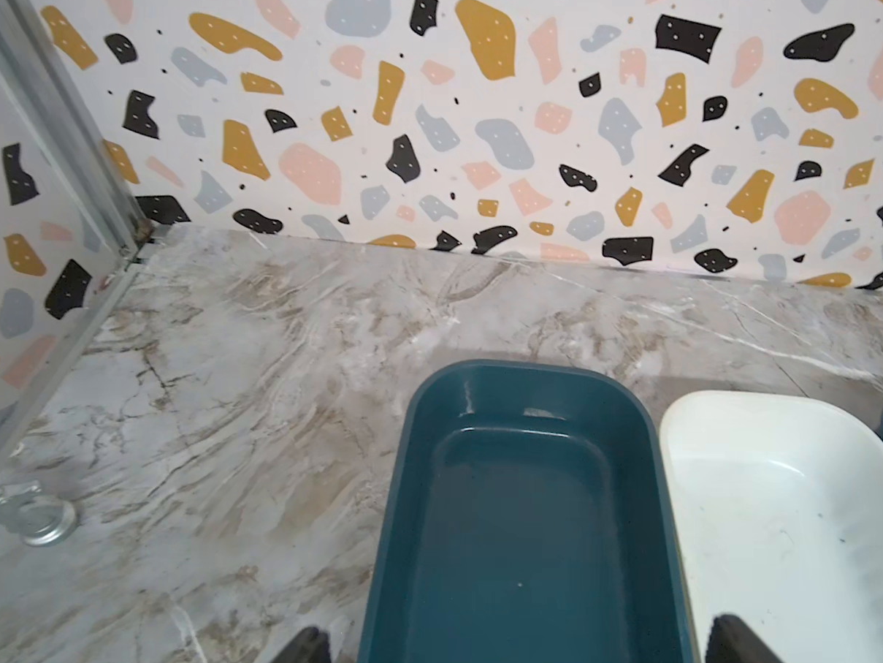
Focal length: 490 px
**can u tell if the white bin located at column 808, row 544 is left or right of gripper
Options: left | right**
right

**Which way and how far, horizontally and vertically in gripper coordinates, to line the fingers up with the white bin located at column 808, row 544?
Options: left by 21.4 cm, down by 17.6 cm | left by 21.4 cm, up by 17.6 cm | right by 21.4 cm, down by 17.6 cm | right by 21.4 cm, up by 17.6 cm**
right by 21.4 cm, down by 17.6 cm

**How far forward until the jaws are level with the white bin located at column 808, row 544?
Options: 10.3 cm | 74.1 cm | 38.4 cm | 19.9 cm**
19.9 cm

